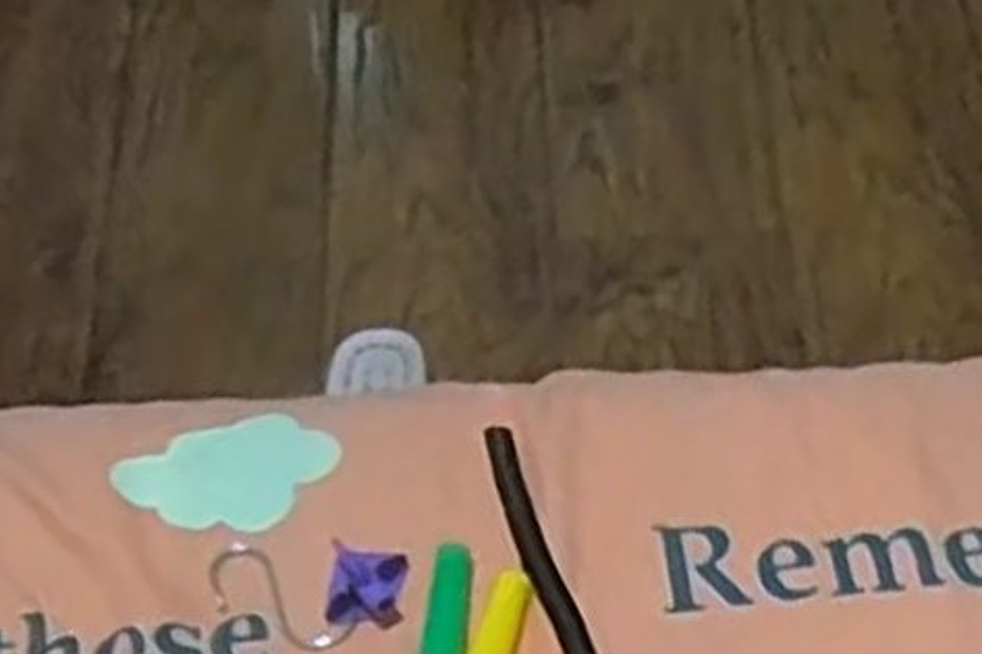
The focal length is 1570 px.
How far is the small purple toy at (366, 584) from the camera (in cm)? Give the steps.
Edges: (342, 543), (330, 624)
Real span: about 3.4 cm
Apparent span = sqrt((342 - 330)^2 + (624 - 543)^2) = 82 px
Depth = focal length * real span / apparent span = 1570 * 3.4 / 82 = 65.1 cm
